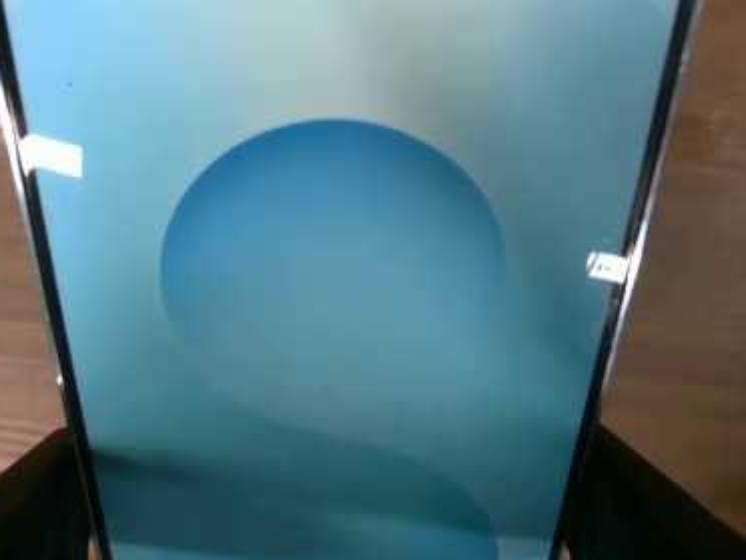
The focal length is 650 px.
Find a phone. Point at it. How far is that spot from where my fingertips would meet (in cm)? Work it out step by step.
Where the fingertips would meet: pixel (323, 464), depth ≈ 9.5 cm
Phone: pixel (339, 65), depth ≈ 6.8 cm
Ahead = object depth − fingertip depth = 6.8 − 9.5 = -2.7 cm
Right of the fingertips ≈ 0.2 cm
Down from the fingertips ≈ -5.1 cm
Straight-line distance = √(ahead² + right² + down²) = √((-2.7)² + 0.2² + (-5.1)²) = 5.8 cm
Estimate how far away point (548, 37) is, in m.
0.07
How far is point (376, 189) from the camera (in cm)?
7.2
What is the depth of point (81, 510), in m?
0.09
